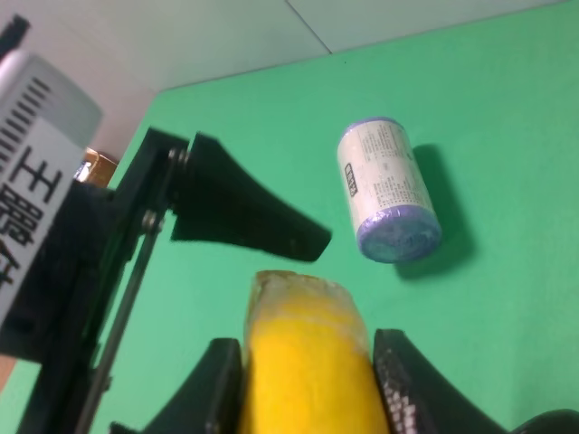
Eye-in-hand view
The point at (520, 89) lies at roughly 44.4 cm from the camera.
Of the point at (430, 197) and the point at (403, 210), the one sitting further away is the point at (430, 197).
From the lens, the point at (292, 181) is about 55.2 cm away.
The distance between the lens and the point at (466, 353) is 36.8 cm.
